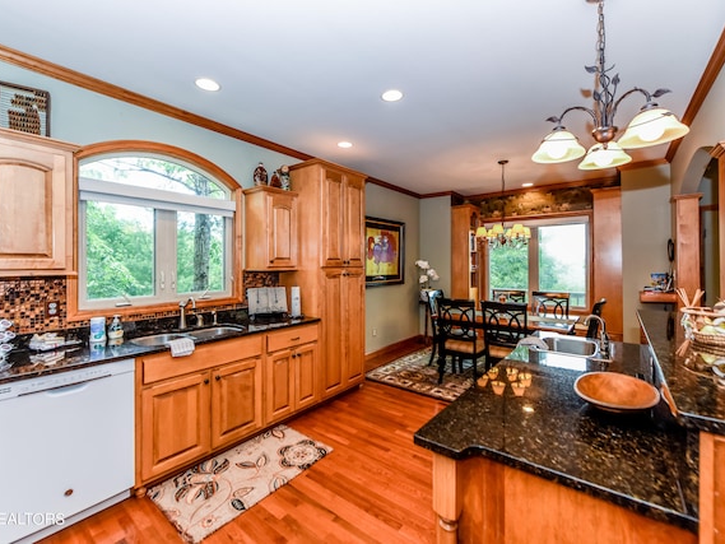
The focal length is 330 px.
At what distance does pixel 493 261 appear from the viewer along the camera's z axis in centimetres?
617

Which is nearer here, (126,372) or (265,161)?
(126,372)

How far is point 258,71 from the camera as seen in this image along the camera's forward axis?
2.28m

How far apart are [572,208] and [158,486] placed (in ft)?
19.7

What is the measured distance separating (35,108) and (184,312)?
163cm

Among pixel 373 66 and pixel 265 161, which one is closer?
pixel 373 66

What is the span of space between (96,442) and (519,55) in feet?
11.2

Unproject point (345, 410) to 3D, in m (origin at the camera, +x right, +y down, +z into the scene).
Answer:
(-0.16, 1.38, 3.33)

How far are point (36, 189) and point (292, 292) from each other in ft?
6.67

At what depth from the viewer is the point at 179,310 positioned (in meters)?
2.82

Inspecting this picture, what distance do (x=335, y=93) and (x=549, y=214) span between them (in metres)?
4.33

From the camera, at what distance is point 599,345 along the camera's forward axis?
6.66 ft

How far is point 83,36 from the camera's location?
190 cm

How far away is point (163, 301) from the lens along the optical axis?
2789mm

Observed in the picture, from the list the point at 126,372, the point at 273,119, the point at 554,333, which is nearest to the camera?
the point at 126,372

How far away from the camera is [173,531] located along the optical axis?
5.98ft

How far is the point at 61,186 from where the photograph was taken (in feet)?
6.63

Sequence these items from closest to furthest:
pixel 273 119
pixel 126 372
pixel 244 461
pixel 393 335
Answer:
pixel 126 372, pixel 244 461, pixel 273 119, pixel 393 335

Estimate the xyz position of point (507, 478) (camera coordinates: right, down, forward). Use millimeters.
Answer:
(455, 646, 1052)

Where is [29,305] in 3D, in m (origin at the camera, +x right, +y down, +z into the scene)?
(-2.11, 0.21, 2.09)

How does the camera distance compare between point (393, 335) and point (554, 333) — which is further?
point (393, 335)

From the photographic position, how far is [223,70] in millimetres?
2256

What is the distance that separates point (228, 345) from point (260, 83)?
6.42 feet
